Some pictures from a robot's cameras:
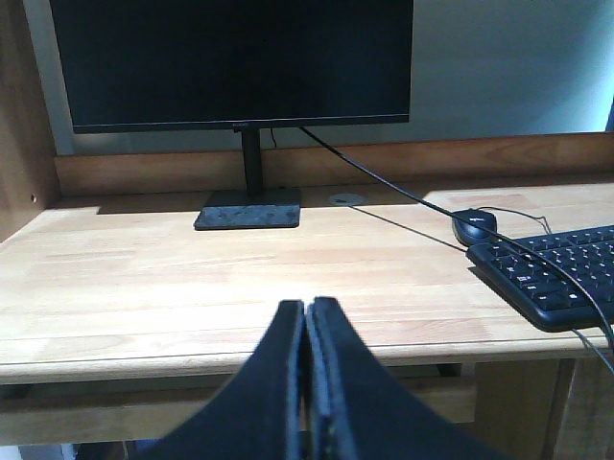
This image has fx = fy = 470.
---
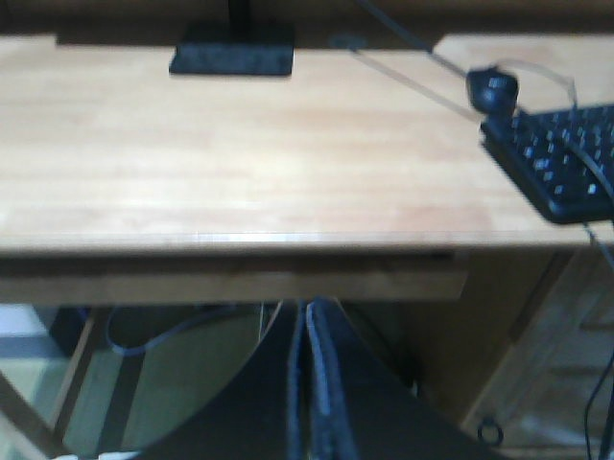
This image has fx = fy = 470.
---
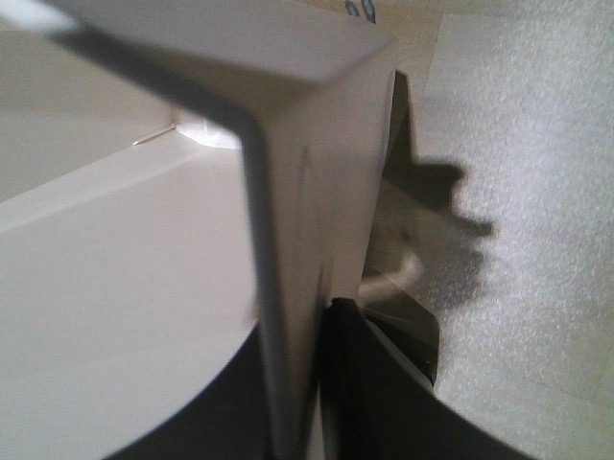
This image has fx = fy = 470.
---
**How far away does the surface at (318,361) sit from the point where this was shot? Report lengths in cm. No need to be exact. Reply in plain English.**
It's about 10 centimeters away.

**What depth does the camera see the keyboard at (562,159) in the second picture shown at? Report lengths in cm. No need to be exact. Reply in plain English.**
Close to 49 centimeters.

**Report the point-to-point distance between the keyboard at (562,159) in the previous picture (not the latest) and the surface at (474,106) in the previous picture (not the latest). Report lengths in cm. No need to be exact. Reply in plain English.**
Estimated: 16 centimeters.

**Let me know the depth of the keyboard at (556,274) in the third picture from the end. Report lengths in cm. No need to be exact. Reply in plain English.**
I'd estimate 55 centimeters.

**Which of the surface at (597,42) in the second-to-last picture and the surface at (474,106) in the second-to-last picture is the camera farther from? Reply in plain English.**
The surface at (597,42) in the second-to-last picture is the more distant one.

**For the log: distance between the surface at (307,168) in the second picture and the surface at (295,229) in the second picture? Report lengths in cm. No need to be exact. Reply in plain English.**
Close to 10 centimeters.

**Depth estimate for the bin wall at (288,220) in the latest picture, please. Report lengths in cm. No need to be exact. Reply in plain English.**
About 7 centimeters.

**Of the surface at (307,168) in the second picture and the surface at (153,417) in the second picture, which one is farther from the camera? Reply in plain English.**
It's the surface at (153,417) in the second picture.

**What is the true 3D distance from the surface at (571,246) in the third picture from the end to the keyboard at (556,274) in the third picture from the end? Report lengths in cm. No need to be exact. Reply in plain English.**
I get 8 centimeters.

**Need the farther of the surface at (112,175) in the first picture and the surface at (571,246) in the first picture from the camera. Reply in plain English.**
Looks like the surface at (112,175) in the first picture.

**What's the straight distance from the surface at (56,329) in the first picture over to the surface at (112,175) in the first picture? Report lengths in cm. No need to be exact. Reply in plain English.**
Just about 47 centimeters.

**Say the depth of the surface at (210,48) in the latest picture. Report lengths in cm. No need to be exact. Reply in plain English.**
I'd say 8 centimeters.

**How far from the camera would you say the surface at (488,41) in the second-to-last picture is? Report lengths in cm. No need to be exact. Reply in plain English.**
Roughly 78 centimeters from the viewpoint.

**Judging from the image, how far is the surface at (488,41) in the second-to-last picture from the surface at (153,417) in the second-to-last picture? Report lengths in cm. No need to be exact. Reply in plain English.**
I'd say 101 centimeters.

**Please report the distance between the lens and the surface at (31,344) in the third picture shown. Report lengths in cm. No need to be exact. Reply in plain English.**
The depth is 24 centimeters.

